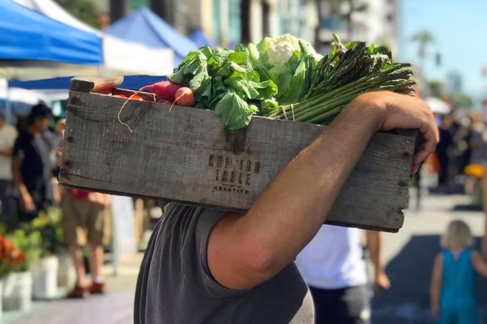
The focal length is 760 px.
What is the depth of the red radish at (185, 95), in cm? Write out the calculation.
Edges: (184, 86), (184, 106)
Physical size ~ 4.8 cm
Size in the image = 106 - 86 = 20 px
Depth = focal length * physical size / size in the image = 760 * 4.8 / 20 = 182.4 cm
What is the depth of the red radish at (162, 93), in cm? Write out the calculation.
Edges: (142, 87), (173, 101)
Physical size ~ 8.7 cm
Size in the image = sqrt((173 - 142)**2 + (101 - 87)**2) = 34 px
Depth = focal length * physical size / size in the image = 760 * 8.7 / 34 = 194.5 cm
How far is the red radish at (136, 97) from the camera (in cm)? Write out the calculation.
Edges: (128, 98), (143, 99)
Physical size ~ 3.7 cm
Size in the image = sqrt((143 - 128)**2 + (99 - 98)**2) = 15 px
Depth = focal length * physical size / size in the image = 760 * 3.7 / 15 = 187.5 cm
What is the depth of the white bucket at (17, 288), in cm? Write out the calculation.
Edges: (17, 272), (17, 310)
Physical size ~ 36.1 cm
Size in the image = 310 - 272 = 38 px
Depth = focal length * physical size / size in the image = 760 * 36.1 / 38 = 722.0 cm
